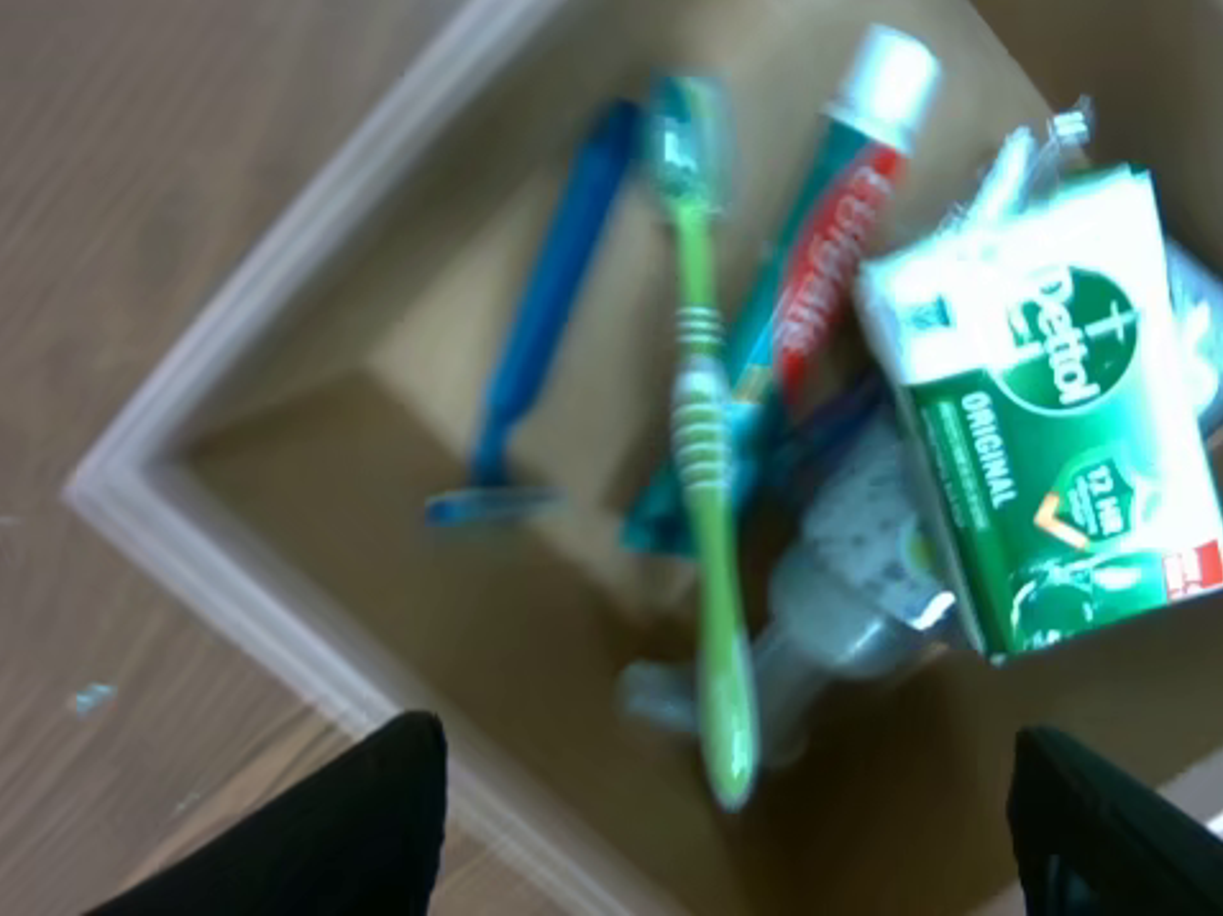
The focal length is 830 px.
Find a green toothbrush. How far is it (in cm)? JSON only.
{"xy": [689, 118], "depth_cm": 19.1}
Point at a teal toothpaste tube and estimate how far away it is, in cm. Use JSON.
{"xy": [786, 323], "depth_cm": 20.5}
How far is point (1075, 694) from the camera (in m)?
0.202
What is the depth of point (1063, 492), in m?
0.160
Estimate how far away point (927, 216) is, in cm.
21.6
